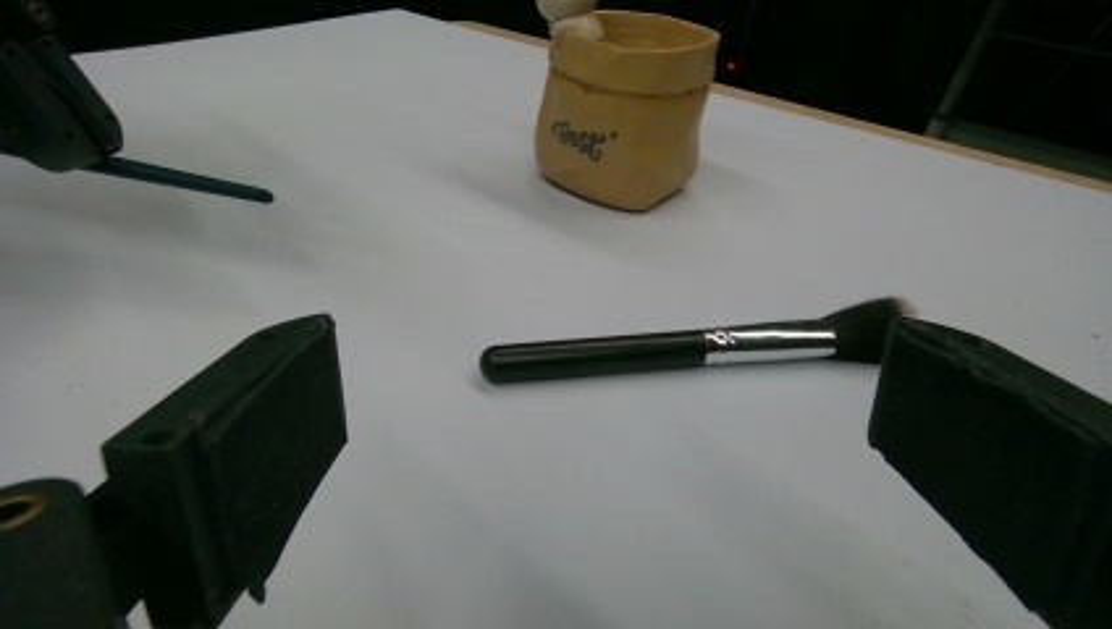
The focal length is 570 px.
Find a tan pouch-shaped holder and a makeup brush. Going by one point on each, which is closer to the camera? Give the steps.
Tan pouch-shaped holder: pixel (628, 85), depth ≈ 24.6 cm
Makeup brush: pixel (840, 336), depth ≈ 19.3 cm
Compare the depths: 19.3 < 24.6
Closer to the camera: makeup brush
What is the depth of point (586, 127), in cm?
26.5
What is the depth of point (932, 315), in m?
0.226
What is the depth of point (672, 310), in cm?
22.1
